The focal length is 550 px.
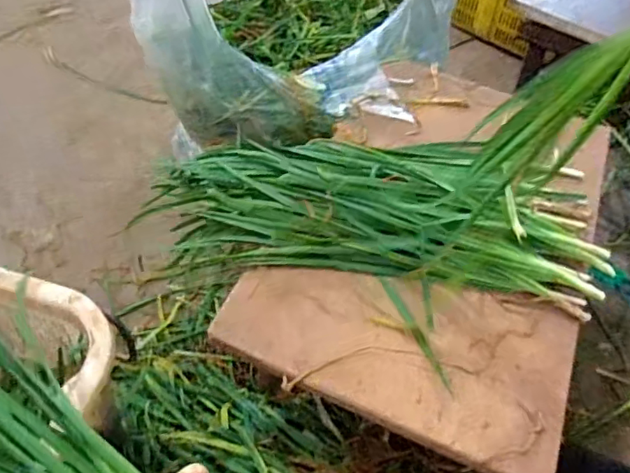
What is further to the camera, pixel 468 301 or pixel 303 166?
pixel 303 166

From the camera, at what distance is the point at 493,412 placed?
1.710 ft

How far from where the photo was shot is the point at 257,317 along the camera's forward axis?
21.84 inches

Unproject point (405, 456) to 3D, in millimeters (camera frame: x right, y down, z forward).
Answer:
(101, 247, 617)

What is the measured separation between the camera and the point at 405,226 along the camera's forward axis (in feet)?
1.968

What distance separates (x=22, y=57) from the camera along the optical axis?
1318mm

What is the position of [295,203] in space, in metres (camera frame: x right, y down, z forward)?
(-0.022, -0.037, 0.625)

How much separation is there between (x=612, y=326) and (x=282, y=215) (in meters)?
0.725

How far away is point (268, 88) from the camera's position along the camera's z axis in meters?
0.804

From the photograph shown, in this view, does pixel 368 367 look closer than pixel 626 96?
Yes

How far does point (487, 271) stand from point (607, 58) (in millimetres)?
299

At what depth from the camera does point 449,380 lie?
533 mm

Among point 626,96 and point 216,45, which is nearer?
point 216,45

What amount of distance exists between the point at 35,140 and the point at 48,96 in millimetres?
137

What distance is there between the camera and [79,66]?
52.19 inches

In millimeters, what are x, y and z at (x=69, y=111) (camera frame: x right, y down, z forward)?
(-552, -281, 1243)

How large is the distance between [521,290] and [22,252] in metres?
0.853

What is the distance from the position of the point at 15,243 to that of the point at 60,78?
1.602 ft

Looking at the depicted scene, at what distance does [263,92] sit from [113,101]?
0.621 m

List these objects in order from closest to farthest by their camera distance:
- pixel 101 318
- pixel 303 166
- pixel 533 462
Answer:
pixel 533 462, pixel 101 318, pixel 303 166

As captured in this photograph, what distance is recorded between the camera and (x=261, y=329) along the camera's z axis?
54.7 centimetres

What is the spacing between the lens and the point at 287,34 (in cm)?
100.9

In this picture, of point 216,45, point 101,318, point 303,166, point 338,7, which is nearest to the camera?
point 101,318
